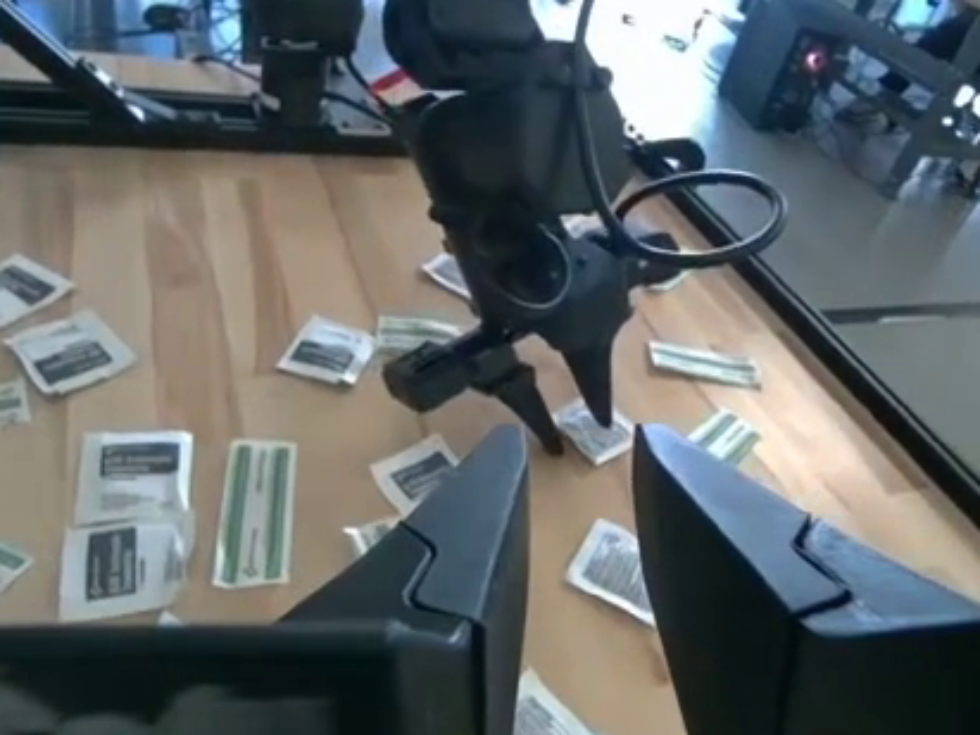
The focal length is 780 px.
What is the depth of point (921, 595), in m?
0.06
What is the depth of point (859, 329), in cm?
244.4
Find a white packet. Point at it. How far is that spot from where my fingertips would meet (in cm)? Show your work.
Where the fingertips would meet: pixel (600, 463), depth ~ 10.9 cm
White packet: pixel (329, 350), depth ~ 49.7 cm
Forward = object depth - fingertip depth = 49.7 - 10.9 = 38.8 cm
Right of the fingertips ~ -13.6 cm
Down from the fingertips ~ -0.6 cm
Total distance = sqrt(forward**2 + right**2 + down**2) = sqrt(38.8**2 + (-13.6)**2 + (-0.6)**2) = 41.1 cm
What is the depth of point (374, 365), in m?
0.50
